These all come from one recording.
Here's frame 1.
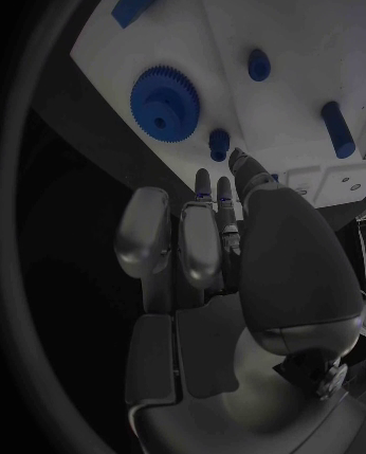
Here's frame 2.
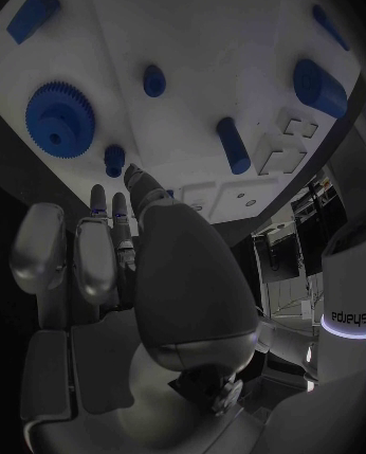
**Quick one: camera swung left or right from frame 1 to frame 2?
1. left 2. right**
2

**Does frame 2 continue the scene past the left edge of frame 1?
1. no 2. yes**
1

